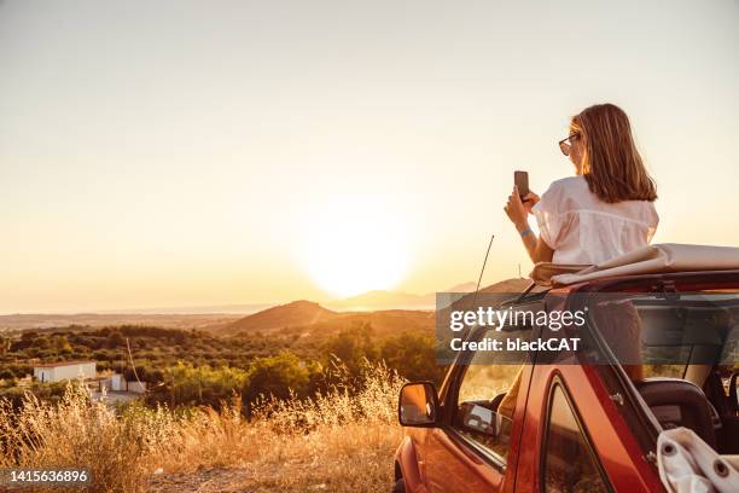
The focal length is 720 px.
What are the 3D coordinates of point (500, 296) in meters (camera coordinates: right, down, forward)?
(0.53, 0.20, 2.91)

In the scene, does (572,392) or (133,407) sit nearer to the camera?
(572,392)

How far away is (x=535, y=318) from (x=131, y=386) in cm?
1272

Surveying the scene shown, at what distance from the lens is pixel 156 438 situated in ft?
30.6

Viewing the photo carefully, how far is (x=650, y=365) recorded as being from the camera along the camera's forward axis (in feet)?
8.34

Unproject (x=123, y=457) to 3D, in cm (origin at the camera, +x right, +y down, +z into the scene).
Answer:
(-230, 198, 672)

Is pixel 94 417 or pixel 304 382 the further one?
pixel 304 382

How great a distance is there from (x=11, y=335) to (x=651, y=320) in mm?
33299

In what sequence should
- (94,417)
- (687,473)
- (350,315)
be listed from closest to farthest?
(687,473) → (94,417) → (350,315)

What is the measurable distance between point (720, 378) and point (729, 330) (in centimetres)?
36

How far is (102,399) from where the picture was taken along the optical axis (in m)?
7.09

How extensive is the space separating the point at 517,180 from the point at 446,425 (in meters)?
1.25

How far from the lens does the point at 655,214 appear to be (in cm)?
304

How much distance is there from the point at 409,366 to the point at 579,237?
22025 millimetres

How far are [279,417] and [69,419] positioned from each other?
3872 mm

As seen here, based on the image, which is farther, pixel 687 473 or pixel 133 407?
pixel 133 407

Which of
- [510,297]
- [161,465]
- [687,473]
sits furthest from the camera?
[161,465]

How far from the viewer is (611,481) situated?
147cm

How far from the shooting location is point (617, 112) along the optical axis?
3154 millimetres

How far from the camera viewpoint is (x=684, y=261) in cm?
178

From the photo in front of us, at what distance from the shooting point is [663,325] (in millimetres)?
2611

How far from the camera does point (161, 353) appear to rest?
43594 mm

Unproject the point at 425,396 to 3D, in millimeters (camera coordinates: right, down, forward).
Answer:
(246, 659, 3143)
